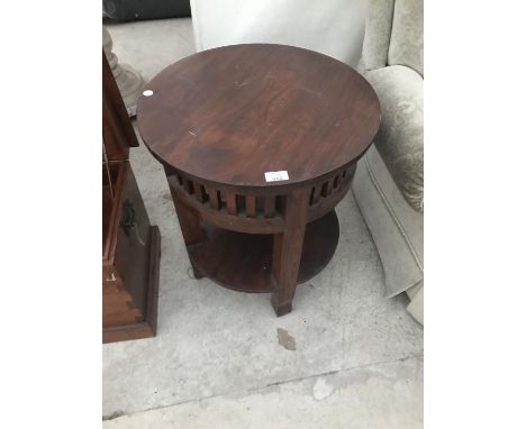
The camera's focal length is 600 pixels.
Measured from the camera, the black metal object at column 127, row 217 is 1.6 meters away.
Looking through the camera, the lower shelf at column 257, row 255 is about 1.8 meters away.
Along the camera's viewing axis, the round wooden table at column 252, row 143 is 1.4 meters out.
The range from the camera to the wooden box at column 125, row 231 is 1.6 meters.
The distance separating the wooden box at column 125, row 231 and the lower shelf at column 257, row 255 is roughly 0.4 meters.
